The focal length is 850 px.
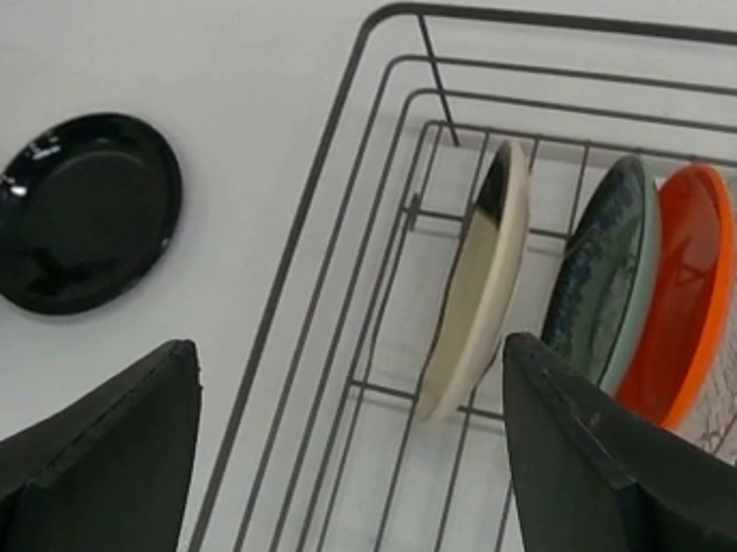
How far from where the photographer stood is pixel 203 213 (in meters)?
0.57

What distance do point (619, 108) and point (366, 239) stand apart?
0.18 m

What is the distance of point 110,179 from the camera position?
58.8 cm

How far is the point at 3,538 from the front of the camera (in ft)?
0.24

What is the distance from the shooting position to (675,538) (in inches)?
2.53

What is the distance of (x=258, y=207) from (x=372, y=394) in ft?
0.49

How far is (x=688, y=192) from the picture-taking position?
390mm

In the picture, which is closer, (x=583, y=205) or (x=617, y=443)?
(x=617, y=443)

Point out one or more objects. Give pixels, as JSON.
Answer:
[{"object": "rack", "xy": [334, 185]}, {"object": "cream plate", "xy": [473, 276]}]

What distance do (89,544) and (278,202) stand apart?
1.552 feet

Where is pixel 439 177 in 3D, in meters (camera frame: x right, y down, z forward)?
(0.045, -0.063, 0.538)

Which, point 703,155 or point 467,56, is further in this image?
point 467,56

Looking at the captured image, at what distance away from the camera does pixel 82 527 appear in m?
0.09

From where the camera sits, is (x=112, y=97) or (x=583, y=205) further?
(x=112, y=97)

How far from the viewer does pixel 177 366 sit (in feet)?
0.43

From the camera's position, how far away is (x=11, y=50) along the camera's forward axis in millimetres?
666

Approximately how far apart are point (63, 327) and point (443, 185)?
266 millimetres

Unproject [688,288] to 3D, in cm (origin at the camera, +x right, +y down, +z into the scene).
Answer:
(13.7, 0.5, 36.0)
